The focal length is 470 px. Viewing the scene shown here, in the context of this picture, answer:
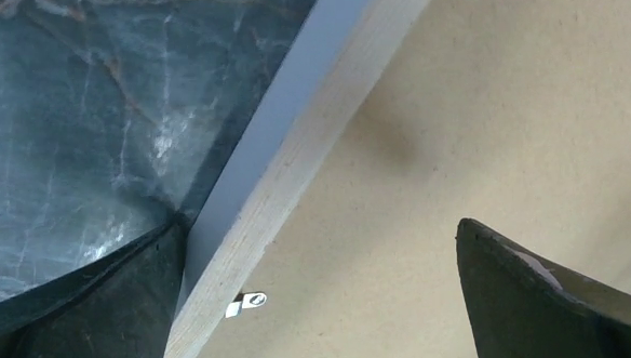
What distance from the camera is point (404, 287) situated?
8.11 inches

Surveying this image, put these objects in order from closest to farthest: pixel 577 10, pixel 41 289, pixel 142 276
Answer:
pixel 41 289, pixel 142 276, pixel 577 10

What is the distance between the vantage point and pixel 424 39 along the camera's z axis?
0.422 feet

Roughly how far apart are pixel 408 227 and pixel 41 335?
13.2 cm

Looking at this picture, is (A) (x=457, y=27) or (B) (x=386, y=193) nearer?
(A) (x=457, y=27)

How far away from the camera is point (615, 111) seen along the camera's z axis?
0.183 meters

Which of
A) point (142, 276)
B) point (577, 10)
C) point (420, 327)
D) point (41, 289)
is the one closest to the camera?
point (41, 289)

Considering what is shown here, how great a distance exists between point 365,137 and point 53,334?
3.77 inches

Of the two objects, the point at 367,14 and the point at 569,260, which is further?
the point at 569,260

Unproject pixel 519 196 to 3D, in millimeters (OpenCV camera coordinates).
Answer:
(86, 7, 195)

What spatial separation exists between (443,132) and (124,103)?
9.8 cm

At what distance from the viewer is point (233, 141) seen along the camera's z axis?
136 millimetres

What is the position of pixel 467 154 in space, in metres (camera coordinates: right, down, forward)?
(0.054, -0.009, 0.165)

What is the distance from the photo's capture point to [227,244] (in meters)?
0.140

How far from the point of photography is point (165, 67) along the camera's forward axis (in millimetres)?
115

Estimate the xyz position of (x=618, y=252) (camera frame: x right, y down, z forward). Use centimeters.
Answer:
(18.2, 4.4, 27.5)

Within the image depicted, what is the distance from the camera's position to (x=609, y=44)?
0.516 ft

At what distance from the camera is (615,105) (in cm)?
18.1

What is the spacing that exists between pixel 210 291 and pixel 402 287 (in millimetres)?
92

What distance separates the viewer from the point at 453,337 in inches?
10.22

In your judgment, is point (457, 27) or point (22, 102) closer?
point (22, 102)

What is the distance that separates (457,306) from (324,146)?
0.146 metres

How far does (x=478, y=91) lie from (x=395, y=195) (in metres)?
0.045
